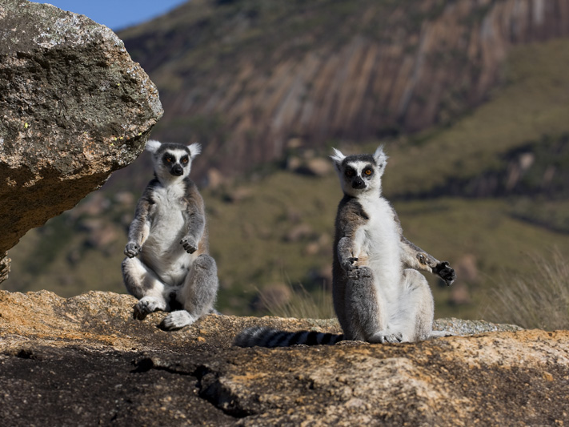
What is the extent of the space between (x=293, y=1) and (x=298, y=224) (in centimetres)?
3576

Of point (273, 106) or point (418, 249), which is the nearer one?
point (418, 249)

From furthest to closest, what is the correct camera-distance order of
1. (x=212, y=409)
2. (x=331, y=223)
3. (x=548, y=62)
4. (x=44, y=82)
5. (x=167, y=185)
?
1. (x=548, y=62)
2. (x=331, y=223)
3. (x=167, y=185)
4. (x=44, y=82)
5. (x=212, y=409)

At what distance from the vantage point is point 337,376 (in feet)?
12.8

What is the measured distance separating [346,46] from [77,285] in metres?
28.3

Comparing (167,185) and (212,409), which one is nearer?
(212,409)

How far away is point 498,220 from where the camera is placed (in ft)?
115

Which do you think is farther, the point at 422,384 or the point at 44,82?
the point at 44,82

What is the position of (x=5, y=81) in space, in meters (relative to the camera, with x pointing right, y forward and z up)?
(-1.86, 4.61, 0.88)

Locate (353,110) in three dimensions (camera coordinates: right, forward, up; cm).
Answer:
(484, 4914, 727)

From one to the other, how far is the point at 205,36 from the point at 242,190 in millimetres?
31236

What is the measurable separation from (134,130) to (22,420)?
89.5 inches

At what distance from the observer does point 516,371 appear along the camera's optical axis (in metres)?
4.24

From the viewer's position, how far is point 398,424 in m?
3.51

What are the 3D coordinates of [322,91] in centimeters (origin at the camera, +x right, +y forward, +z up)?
(271, 5024, 876)

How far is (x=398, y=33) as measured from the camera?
52.0 meters

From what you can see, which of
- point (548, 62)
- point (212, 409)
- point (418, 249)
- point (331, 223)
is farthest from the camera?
point (548, 62)

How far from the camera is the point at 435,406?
3.68 metres

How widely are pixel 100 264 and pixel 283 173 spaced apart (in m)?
13.0

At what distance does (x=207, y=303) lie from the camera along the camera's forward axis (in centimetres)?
649

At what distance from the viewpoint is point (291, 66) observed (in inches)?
2070

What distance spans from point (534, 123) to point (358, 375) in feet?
131

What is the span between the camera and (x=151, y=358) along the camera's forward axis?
13.9 ft
